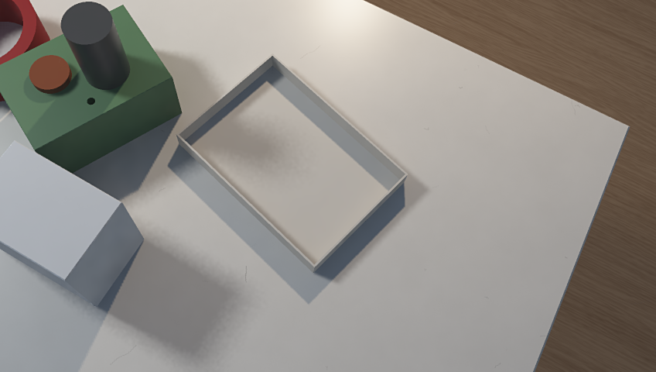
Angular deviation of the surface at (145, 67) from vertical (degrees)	90
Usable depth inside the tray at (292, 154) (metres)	0.018
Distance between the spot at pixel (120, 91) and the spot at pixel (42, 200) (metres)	0.118
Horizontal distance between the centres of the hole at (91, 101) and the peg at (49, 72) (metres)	0.041
